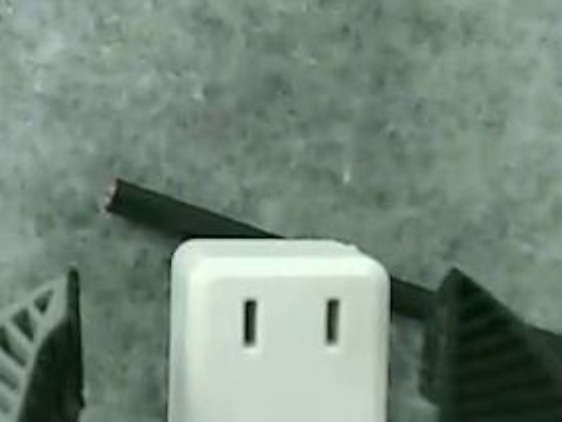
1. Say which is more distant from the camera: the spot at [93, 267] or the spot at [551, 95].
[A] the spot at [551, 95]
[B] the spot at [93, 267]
[A]
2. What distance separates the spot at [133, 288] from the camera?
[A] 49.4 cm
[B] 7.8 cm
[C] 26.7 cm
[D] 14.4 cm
[D]
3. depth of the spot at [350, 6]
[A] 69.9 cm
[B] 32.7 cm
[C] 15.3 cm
[C]
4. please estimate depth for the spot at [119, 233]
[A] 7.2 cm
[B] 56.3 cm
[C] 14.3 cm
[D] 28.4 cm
[C]
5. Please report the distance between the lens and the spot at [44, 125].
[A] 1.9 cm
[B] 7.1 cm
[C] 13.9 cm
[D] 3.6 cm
[C]
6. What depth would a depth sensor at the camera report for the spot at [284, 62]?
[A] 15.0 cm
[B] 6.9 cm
[A]
